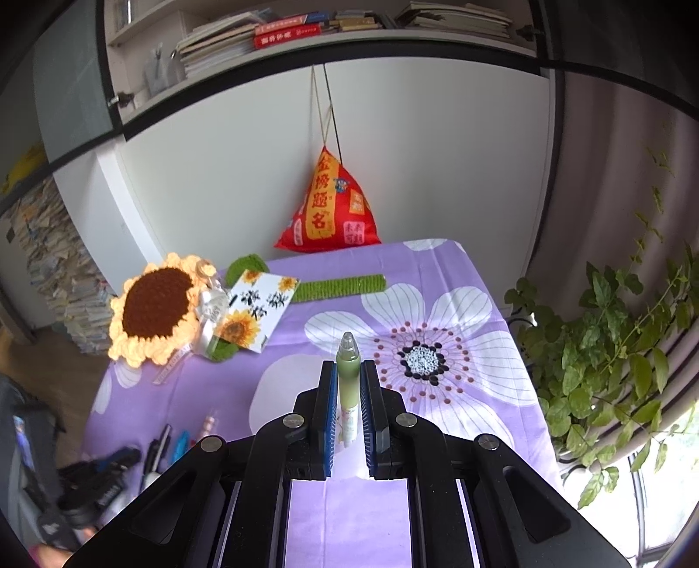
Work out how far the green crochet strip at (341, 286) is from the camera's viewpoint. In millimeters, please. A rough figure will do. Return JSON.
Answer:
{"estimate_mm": 334}
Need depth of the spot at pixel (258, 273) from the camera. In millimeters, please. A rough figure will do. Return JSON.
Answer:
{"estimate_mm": 351}
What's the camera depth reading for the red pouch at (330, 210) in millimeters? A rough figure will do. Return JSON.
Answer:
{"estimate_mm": 438}
